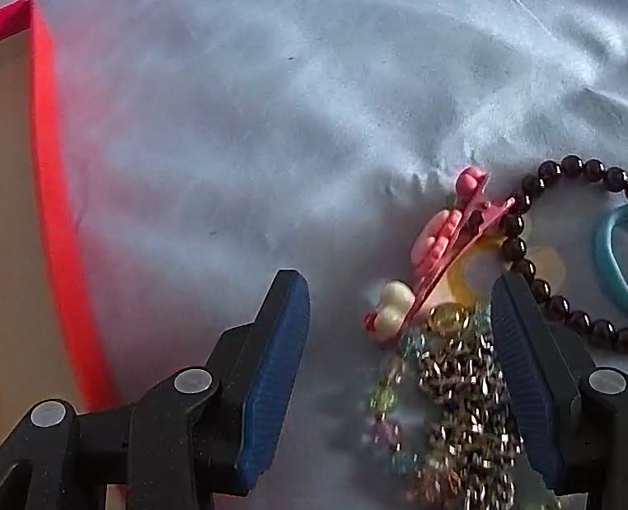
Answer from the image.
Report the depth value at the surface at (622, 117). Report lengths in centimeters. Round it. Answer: 15 cm
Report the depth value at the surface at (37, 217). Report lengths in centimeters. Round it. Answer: 15 cm
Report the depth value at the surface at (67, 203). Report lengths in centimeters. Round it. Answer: 15 cm
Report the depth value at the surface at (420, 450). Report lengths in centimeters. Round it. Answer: 12 cm
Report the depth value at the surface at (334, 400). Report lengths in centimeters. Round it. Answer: 13 cm
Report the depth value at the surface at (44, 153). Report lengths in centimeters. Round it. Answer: 14 cm
